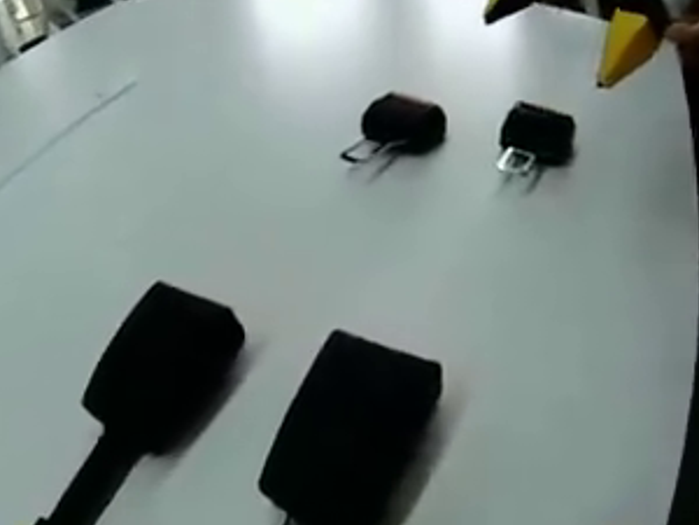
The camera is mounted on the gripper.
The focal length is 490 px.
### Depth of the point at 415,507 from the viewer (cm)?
approximately 17.1 cm

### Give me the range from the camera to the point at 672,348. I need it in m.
approximately 0.210 m

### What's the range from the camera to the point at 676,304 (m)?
approximately 0.229 m

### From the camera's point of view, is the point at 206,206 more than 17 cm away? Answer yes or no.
yes

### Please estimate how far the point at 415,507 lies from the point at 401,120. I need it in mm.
approximately 245 mm

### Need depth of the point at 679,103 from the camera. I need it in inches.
approximately 15.3 in

